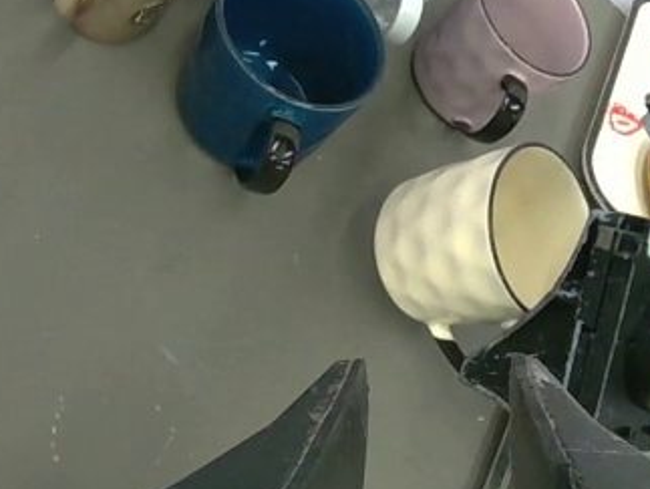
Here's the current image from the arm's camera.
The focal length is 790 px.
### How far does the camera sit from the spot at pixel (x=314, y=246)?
I'd say 0.453 metres.

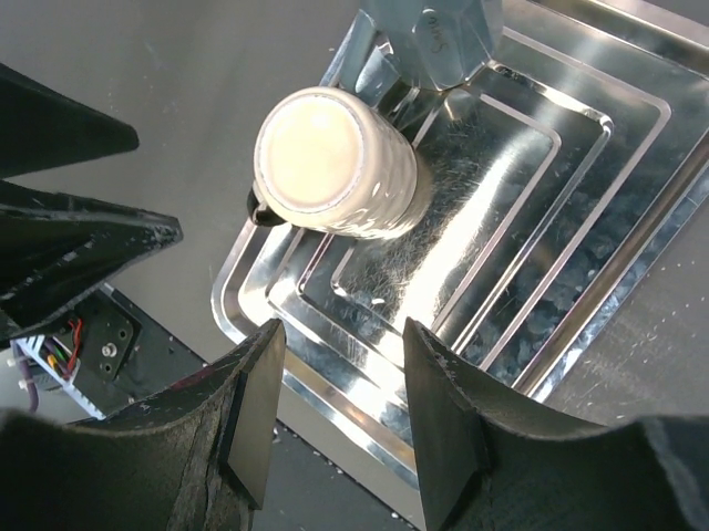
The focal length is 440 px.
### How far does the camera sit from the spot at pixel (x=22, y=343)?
I'd say 0.470 metres.

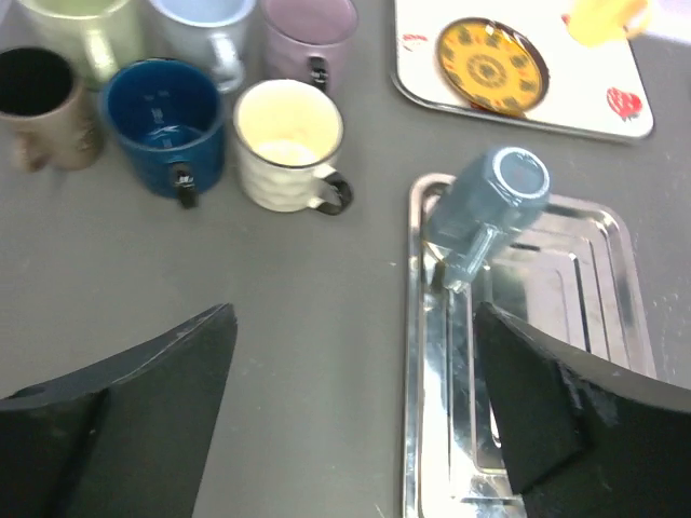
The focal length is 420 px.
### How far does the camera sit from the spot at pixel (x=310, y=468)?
I'd say 0.330 metres.

